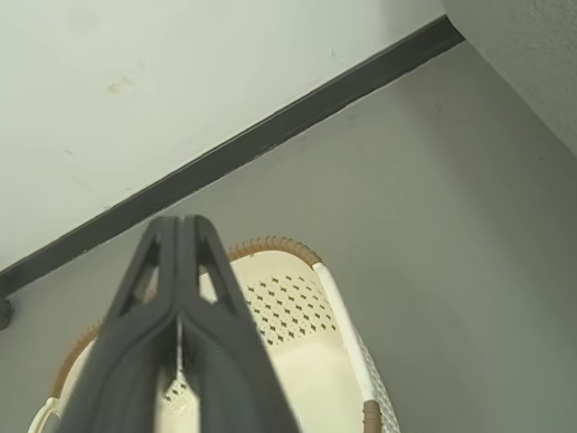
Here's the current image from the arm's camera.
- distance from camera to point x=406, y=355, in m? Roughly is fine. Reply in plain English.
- The camera sees point x=406, y=355 at a depth of 0.54 m.
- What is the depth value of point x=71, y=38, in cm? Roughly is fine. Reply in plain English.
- Point x=71, y=38 appears at a camera distance of 61 cm.
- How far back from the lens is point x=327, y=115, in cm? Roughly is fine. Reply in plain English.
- The distance between the lens and point x=327, y=115 is 76 cm.
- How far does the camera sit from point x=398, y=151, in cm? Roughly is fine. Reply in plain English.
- From the viewpoint of this photo, point x=398, y=151 is 67 cm away.
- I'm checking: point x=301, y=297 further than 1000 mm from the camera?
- No
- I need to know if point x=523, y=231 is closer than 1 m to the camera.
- Yes
